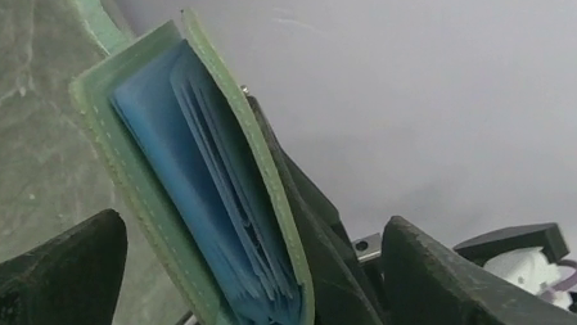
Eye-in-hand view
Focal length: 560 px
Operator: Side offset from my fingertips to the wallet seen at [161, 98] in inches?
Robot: 0.6 inches to the left
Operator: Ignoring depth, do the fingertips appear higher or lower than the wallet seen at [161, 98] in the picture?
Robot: lower
